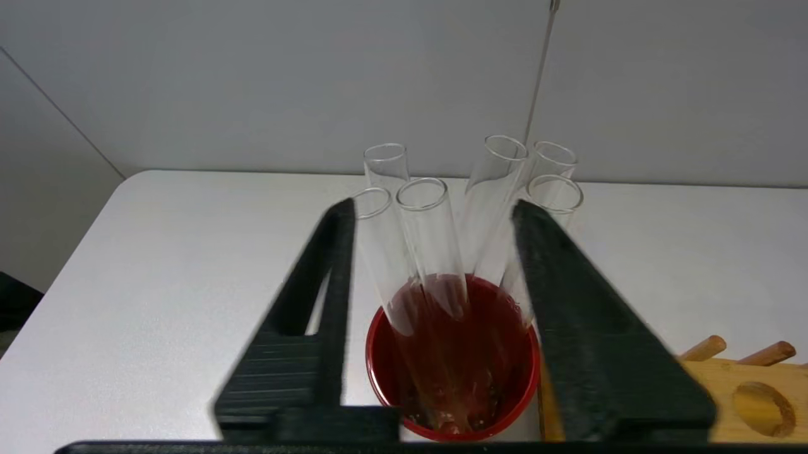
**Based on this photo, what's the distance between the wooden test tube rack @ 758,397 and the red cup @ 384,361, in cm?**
About 16.8 cm, straight-line.

